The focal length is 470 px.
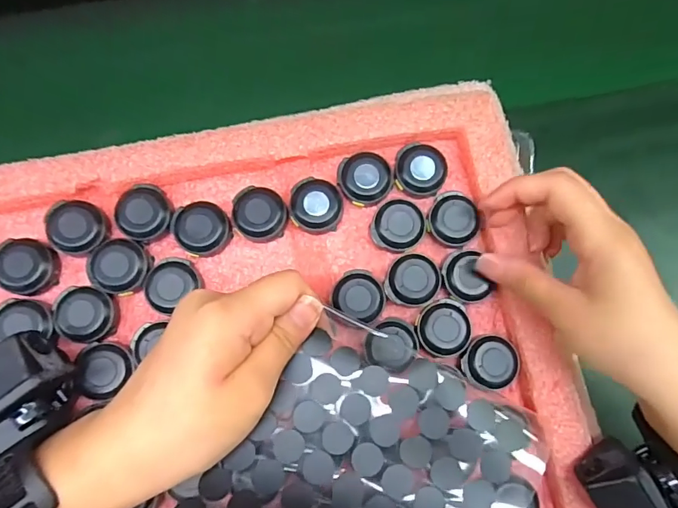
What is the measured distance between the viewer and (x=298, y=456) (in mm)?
204

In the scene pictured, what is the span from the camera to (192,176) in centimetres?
26.8

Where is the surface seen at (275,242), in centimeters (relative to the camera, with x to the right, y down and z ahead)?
(-3.5, -0.6, 26.8)

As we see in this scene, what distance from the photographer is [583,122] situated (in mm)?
368

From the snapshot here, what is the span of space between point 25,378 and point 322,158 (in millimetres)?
178

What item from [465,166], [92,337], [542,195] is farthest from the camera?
[465,166]

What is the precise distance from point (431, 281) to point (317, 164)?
9.4 centimetres

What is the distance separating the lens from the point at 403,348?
0.24m

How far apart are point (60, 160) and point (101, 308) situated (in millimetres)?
83

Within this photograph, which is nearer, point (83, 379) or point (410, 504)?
point (410, 504)

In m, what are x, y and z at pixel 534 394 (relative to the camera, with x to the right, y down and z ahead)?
(0.103, 0.074, 0.240)

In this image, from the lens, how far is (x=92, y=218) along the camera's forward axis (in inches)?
10.11

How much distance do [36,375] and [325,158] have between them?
175 mm

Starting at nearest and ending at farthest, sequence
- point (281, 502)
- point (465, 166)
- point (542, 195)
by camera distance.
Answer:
1. point (281, 502)
2. point (542, 195)
3. point (465, 166)

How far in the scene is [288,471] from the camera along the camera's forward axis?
201 mm

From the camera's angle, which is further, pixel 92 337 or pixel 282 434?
pixel 92 337

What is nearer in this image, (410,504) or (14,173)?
(410,504)

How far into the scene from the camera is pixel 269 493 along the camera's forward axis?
0.638ft

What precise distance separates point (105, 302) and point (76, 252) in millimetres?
33

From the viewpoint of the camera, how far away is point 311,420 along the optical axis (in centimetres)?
21.1

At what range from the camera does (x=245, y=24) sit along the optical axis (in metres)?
0.43

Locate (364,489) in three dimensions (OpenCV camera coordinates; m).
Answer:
(0.011, 0.101, 0.197)

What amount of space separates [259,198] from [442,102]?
11.7 cm
